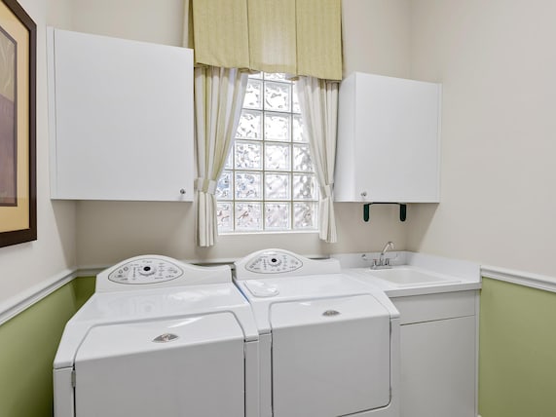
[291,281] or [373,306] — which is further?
[291,281]

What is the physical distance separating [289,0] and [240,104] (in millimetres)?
788

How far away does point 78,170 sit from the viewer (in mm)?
1581

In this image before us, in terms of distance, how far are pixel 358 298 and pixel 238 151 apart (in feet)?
4.15

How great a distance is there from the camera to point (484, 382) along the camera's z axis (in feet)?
6.31

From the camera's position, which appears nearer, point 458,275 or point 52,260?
point 52,260

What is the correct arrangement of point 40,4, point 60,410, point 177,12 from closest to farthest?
point 60,410
point 40,4
point 177,12

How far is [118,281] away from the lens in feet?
5.50

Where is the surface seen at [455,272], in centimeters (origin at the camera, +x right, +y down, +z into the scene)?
(116, 42, 210)

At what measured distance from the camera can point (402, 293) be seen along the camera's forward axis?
1787 millimetres

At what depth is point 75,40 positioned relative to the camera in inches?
61.1

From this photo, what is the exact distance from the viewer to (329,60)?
222cm

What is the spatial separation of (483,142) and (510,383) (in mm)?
1373

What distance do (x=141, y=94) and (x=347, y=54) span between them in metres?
1.49

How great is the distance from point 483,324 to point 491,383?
33cm

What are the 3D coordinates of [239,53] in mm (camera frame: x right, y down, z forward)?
(-245, -981, 2029)

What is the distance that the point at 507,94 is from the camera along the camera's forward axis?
178 centimetres

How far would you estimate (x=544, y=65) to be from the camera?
1604 millimetres

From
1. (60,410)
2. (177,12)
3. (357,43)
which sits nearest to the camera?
(60,410)

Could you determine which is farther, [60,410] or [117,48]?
[117,48]

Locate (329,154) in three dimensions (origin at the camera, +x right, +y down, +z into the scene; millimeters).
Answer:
(364, -380, 2258)

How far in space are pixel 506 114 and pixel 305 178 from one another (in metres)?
1.28

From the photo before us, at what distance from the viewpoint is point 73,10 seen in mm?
1849
